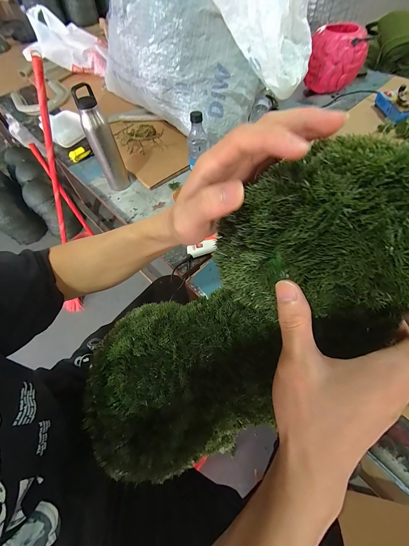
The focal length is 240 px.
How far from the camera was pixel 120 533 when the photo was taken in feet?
1.204

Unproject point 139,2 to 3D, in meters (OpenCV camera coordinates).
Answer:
(-0.160, -0.667, 0.594)

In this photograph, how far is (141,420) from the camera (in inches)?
11.24

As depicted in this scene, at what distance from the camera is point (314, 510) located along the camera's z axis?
15.0 cm

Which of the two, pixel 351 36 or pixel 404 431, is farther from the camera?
pixel 351 36

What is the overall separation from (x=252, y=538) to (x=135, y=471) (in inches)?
6.97

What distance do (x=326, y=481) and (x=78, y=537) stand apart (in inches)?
15.19

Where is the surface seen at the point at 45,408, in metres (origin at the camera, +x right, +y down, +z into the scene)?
(-0.213, 0.181, 0.322)

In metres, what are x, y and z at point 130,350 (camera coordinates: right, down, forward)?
(-0.098, 0.103, 0.319)

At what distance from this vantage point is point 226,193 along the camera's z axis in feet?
0.543

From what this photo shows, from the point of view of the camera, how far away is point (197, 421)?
0.284 metres

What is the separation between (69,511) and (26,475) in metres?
0.130

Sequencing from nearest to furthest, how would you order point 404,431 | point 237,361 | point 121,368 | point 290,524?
point 290,524 < point 237,361 < point 121,368 < point 404,431

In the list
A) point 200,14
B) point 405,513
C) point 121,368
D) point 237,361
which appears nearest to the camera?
point 237,361

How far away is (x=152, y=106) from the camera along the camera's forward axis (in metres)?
0.746

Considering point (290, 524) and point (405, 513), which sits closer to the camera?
point (290, 524)

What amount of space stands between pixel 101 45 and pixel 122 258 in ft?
4.698

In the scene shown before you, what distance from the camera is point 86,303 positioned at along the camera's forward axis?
1.337m

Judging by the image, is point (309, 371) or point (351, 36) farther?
point (351, 36)

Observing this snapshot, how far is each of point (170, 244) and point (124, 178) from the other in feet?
1.724

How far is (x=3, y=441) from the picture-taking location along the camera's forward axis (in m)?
0.252

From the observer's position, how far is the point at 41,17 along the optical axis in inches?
39.81

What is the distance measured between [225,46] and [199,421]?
0.844m
